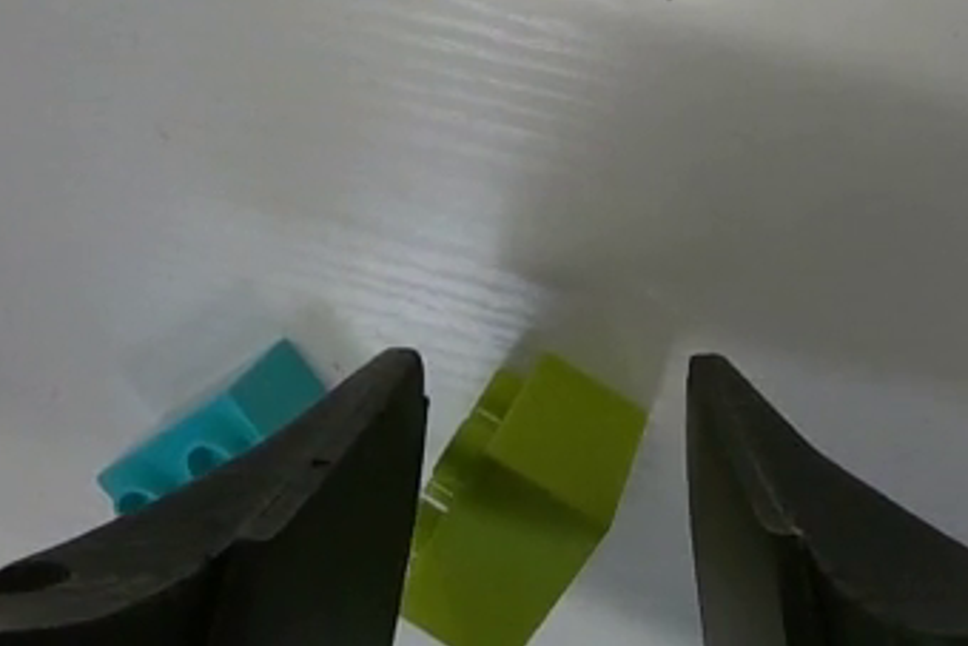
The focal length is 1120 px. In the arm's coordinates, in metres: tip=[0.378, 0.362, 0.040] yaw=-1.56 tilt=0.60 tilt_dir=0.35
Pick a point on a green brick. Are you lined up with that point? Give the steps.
Green brick: pixel (519, 513)
Where the gripper would land if lowered straight down: (587, 322)
Gap right in the image ≈ -0.002 m
Gap up in the image ≈ -0.016 m
Image right, in the arm's axes = (cos(yaw), sin(yaw)) = (cos(-1.56), sin(-1.56)) = (0.011, -1.000)
Image up, in the arm's axes = (-sin(yaw), cos(yaw)) = (1.000, 0.011)
Move = gap right * image right + gap up * image up = -0.002 * (0.011, -1.000) + (-0.016) * (1.000, 0.011) = (-0.016, 0.002) m
Goal = tip + move = (0.378, 0.362) + (-0.016, 0.002) = (0.362, 0.364) m
Distance to move = sqrt((-0.016)^2 + 0.002^2) = 0.016 m
Lined up (within 0.02 m)? 0.016 < 0.02, so yes
